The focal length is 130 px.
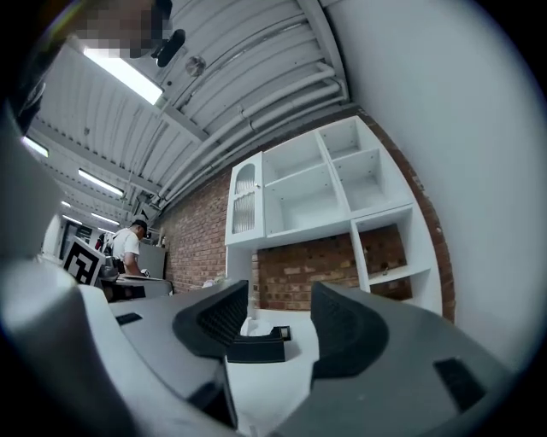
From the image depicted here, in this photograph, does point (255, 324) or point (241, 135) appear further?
point (241, 135)

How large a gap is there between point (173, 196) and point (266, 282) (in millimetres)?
2443

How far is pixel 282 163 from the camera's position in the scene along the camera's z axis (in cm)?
95.8

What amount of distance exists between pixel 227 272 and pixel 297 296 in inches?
17.97

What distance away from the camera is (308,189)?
31.63 inches

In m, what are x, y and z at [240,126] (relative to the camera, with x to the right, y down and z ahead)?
(-0.424, -1.119, 1.317)

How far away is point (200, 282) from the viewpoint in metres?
1.247

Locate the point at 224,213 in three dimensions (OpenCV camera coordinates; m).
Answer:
(-0.572, -0.071, 1.368)

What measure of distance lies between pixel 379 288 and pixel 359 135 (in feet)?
3.012

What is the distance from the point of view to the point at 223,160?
159.4 centimetres

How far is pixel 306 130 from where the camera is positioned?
1174 millimetres

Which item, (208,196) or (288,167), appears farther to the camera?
(208,196)

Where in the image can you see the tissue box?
(252, 346)

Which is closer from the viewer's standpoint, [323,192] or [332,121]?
[323,192]

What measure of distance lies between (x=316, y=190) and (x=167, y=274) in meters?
2.614

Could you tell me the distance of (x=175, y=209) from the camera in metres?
2.333

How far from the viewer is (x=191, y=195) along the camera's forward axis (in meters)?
2.069

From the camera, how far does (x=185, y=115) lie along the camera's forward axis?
1.190 m
